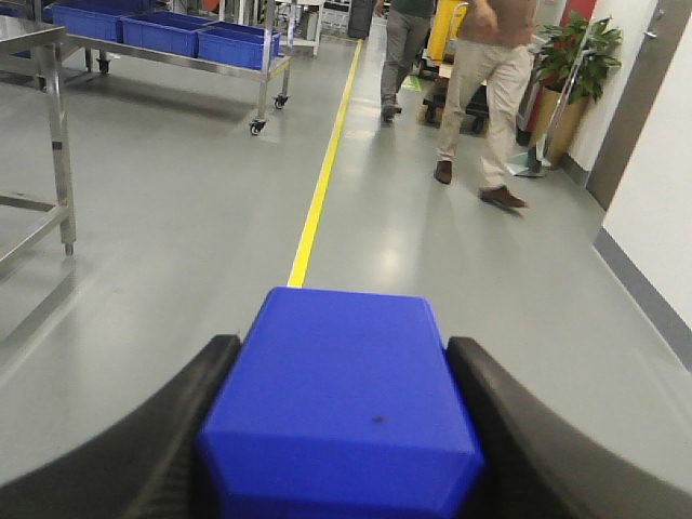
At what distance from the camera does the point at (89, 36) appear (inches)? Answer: 130.3 inches
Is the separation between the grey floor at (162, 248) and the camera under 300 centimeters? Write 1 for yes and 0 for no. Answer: 1
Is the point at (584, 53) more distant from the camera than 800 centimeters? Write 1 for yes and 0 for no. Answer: 0
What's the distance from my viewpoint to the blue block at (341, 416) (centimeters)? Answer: 9.3 centimeters
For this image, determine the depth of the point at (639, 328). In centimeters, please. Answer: 215.9 centimeters
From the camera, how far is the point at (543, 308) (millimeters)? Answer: 2160 millimeters
